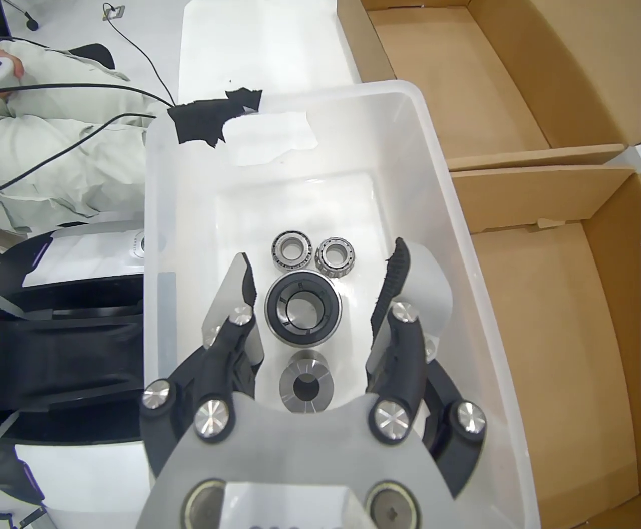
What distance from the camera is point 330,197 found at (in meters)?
0.25

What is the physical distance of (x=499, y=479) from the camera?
121mm

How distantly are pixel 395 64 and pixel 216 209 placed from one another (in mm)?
284

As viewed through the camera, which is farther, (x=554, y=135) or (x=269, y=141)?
(x=554, y=135)

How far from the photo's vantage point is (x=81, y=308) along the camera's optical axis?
55.7 cm

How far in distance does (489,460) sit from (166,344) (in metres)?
0.20

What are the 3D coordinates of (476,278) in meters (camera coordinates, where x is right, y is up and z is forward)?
(0.092, -0.013, 0.132)

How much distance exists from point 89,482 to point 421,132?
695 millimetres

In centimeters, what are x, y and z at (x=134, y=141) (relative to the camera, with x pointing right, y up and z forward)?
(-31.8, 20.3, 40.6)

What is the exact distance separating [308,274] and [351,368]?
0.342 feet

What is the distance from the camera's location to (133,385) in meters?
0.48

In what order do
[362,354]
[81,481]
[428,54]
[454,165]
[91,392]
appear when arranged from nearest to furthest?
[454,165], [362,354], [428,54], [81,481], [91,392]

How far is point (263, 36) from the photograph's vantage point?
30.8cm

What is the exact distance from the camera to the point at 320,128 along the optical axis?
191mm

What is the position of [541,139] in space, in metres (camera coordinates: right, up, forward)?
(0.267, 0.137, 0.258)

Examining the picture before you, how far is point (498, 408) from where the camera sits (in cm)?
12.1

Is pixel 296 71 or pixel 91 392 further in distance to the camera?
pixel 91 392

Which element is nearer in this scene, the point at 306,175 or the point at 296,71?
the point at 306,175

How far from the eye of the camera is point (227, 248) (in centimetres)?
23.6

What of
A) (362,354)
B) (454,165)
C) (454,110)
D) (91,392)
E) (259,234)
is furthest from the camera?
(91,392)

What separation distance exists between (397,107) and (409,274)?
14.9 cm

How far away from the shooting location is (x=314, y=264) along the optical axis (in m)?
0.23

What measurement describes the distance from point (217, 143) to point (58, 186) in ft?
1.27
